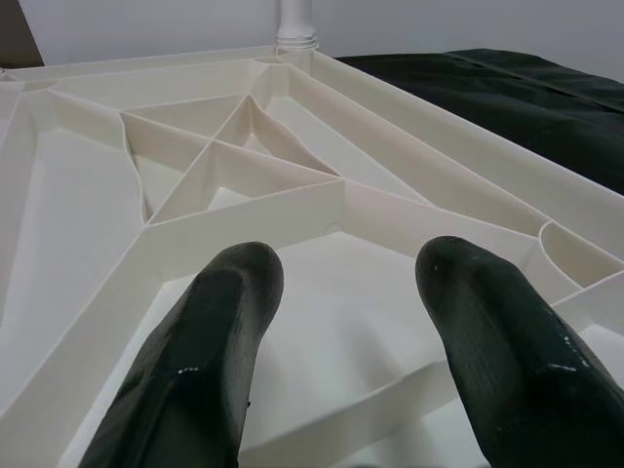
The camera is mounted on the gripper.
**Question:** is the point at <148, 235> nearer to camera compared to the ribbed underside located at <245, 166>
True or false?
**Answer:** True.

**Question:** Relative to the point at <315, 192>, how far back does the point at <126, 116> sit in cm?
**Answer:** Around 6.5cm.

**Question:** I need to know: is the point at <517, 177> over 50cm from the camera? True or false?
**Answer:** False.

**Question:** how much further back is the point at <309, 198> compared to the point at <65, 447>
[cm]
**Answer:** Around 8.0cm.

